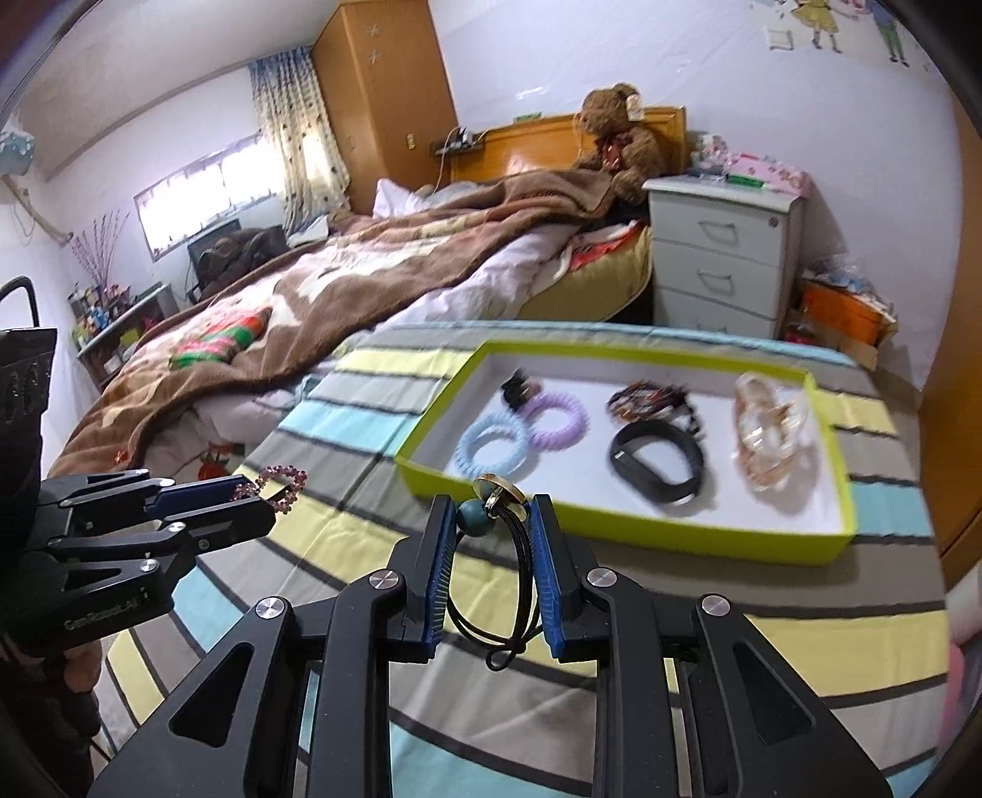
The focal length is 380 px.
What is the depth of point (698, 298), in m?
0.88
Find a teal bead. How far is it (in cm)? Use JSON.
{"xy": [472, 519], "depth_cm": 11.8}
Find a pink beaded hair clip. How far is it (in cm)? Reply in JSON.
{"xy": [281, 499], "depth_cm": 15.8}
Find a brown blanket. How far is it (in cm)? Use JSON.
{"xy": [308, 320], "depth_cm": 68.3}
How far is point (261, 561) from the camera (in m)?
0.22
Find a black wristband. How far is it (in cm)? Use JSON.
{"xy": [663, 491], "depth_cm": 19.1}
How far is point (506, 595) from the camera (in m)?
0.18
